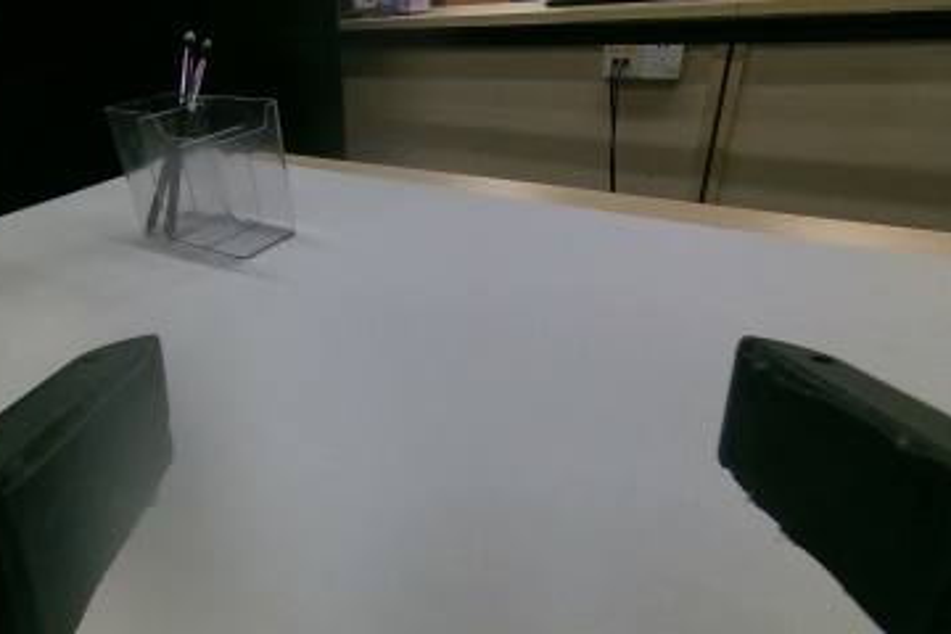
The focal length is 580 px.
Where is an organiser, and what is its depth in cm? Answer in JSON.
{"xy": [202, 154], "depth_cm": 38.2}
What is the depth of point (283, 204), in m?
0.429
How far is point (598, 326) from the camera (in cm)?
30.2
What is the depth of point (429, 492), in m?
0.215
